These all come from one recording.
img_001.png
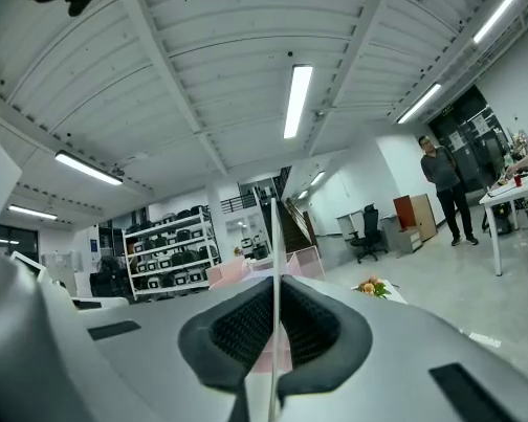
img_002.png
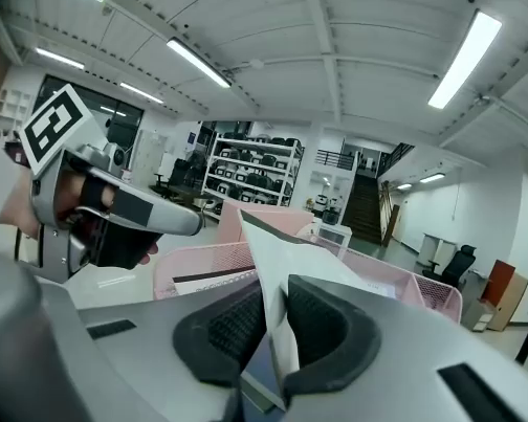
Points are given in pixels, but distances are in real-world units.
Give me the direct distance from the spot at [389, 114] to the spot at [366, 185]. The spot at [389, 114] and the spot at [366, 185] sit about 2.68 metres from each other.
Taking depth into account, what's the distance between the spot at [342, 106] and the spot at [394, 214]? The actual distance between the spot at [342, 106] and the spot at [394, 214] is close to 3.11 metres.
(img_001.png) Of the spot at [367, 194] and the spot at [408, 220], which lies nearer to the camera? Of the two, the spot at [367, 194] and the spot at [408, 220], the one nearest the camera is the spot at [408, 220].
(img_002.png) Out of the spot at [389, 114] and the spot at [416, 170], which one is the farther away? Of the spot at [389, 114] and the spot at [416, 170], the one sitting further away is the spot at [416, 170].
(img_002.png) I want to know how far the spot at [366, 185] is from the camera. The estimated depth of the spot at [366, 185] from the camera is 4.23 metres.
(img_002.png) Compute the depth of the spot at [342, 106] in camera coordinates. In camera coordinates, the spot at [342, 106] has a depth of 2.28 metres.
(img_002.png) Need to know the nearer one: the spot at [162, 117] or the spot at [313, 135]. Checking the spot at [162, 117] against the spot at [313, 135], the one with less depth is the spot at [313, 135].
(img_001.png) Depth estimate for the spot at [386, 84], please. The camera is separated from the spot at [386, 84] by 1.72 metres.
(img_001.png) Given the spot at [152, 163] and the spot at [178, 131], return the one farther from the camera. As for the spot at [152, 163] and the spot at [178, 131], the farther away is the spot at [152, 163].
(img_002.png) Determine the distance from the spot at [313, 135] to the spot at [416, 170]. The segment joining the spot at [313, 135] and the spot at [416, 170] has a length of 3.23 metres.
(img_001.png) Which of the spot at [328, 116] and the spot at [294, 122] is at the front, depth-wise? Looking at the spot at [328, 116] and the spot at [294, 122], the camera sits closer to the spot at [294, 122].
